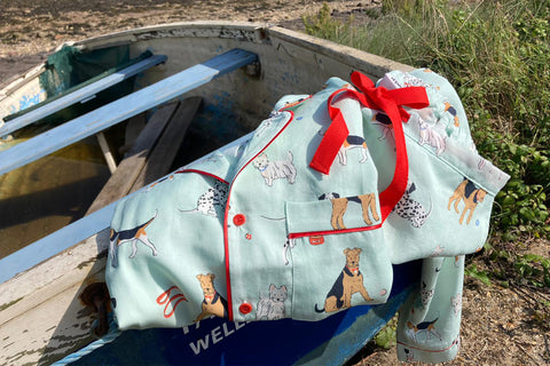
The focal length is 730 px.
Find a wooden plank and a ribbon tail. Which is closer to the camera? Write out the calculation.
Wooden plank: pixel (133, 160), depth: about 189.4 cm
Ribbon tail: pixel (330, 144), depth: about 91.1 cm
Comparison: 91.1 < 189.4
Answer: ribbon tail
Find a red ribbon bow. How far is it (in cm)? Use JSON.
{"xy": [394, 116], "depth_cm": 95.1}
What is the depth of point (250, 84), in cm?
202.8
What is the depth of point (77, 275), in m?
0.92
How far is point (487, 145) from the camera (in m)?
1.52
